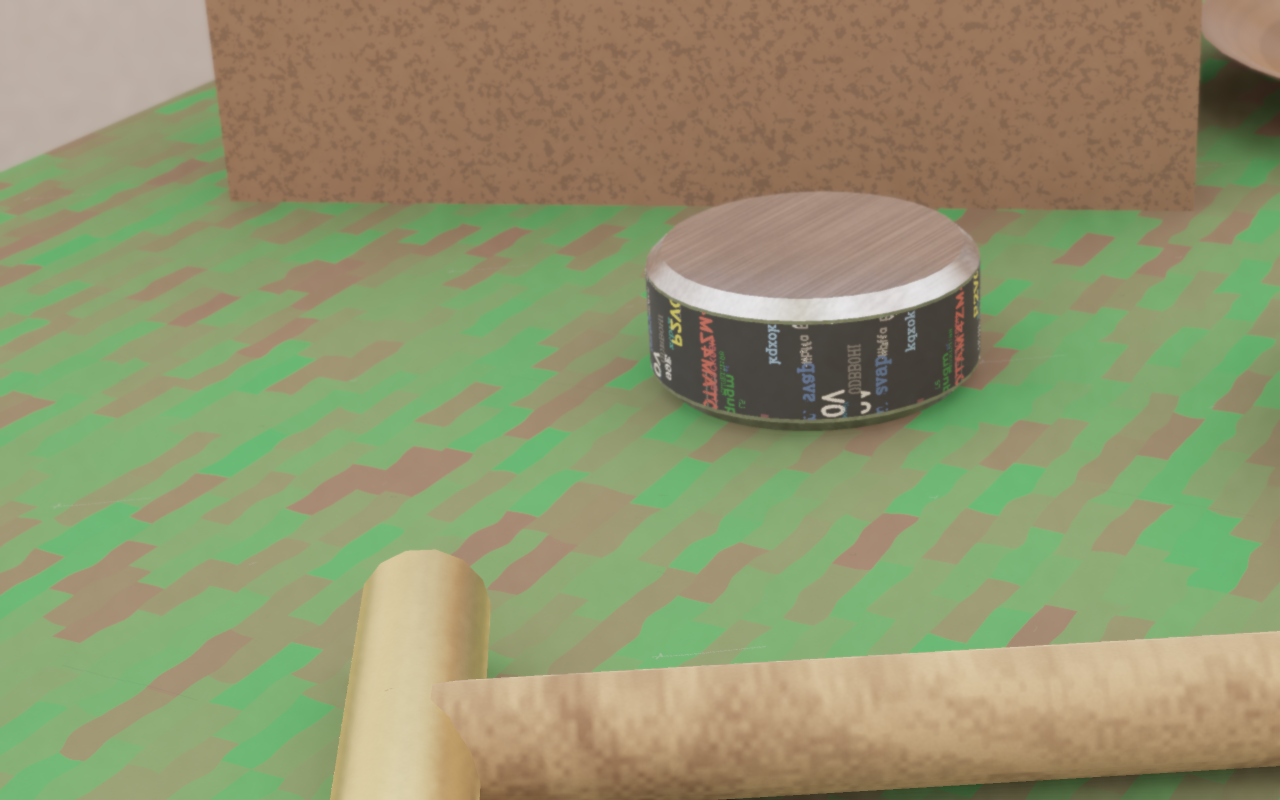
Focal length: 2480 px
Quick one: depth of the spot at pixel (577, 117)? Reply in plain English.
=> 75.8 cm from the camera.
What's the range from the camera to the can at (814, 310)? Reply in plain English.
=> The can at (814, 310) sits about 59.5 cm away.
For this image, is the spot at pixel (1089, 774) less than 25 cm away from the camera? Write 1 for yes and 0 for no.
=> 0
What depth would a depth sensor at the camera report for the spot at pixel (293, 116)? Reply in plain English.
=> Around 77.5 cm.
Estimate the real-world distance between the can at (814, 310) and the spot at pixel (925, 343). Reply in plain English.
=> The distance is about 3.1 cm.
